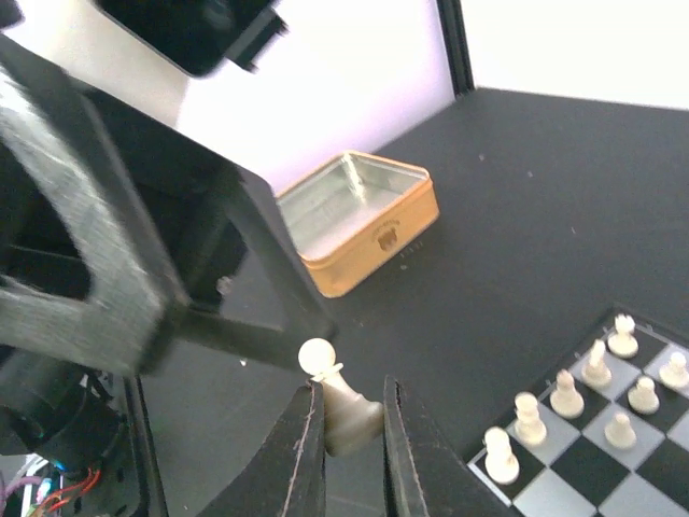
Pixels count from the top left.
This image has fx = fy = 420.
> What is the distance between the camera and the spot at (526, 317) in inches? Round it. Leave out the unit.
14
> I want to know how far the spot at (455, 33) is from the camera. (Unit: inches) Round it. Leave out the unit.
30
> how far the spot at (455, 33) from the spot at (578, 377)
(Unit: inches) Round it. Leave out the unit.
27
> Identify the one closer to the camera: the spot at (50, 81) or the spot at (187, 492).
spot at (50, 81)
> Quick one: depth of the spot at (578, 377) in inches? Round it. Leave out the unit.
11
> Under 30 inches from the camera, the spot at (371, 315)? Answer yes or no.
Yes
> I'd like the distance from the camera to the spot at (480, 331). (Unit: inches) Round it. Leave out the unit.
14
